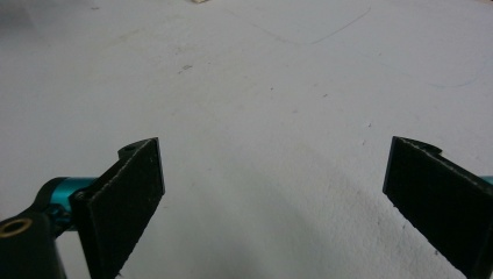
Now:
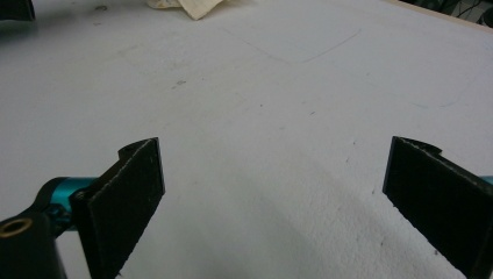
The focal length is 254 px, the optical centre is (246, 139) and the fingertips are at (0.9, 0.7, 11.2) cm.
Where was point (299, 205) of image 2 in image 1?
[316, 189]
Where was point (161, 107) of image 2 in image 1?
[167, 93]
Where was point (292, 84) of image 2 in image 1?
[302, 66]
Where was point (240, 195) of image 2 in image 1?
[255, 182]
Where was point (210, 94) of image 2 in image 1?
[218, 78]
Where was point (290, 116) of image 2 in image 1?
[302, 99]
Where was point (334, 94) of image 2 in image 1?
[346, 76]
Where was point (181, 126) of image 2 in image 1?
[190, 111]
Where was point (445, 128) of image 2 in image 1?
[464, 108]
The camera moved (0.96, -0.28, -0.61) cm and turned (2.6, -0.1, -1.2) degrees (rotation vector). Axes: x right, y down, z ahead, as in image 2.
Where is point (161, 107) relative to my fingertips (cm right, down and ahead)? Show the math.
Match in image 1: (167, 93)
Lens distortion: small
With the camera's turn undone = (167, 93) rotated by (-2.6, 0.1, 1.2) degrees = (169, 103)
Parallax in x = 169 - 161 = 8 px, too small to triangulate
Depth by eye ≈ 21.9 cm
Right of the camera = (x - centre x) * depth / focal length = (161 - 246) * 21.9 / 254 = -7.3 cm
Down from the camera = (y - centre y) * depth / focal length = (107 - 139) * 21.9 / 254 = -2.8 cm
Offset = (right, down, depth) - fingertips = (-7.3, -2.8, 21.9) - (0.9, 0.7, 11.2) = (-8.2, -3.5, 10.7) cm
Between the fingers? no
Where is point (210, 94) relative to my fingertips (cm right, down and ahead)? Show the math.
Match in image 1: (218, 78)
Lens distortion: small
With the camera's turn undone = (218, 78) rotated by (-2.6, 0.1, 1.2) degrees = (220, 90)
Parallax in x = 220 - 210 = 10 px
Pixels from centre = 220 - 246 = -26 px
Depth = (focal length * move right - pixels from centre * move ahead) / parallax = (254 * 0.96 - (-26) * (-0.61)) / 10 = (243.84 - 15.86) / 10 = 227.98 / 10 = 22.8 cm
Right of the camera = (x - centre x) * depth / focal length = (210 - 246) * 22.8 / 254 = -3.2 cm
Down from the camera = (y - centre y) * depth / focal length = (94 - 139) * 22.8 / 254 = -4.0 cm
Offset = (right, down, depth) - fingertips = (-3.2, -4.0, 22.8) - (0.9, 0.7, 11.2) = (-4.1, -4.7, 11.6) cm
Between the fingers? no
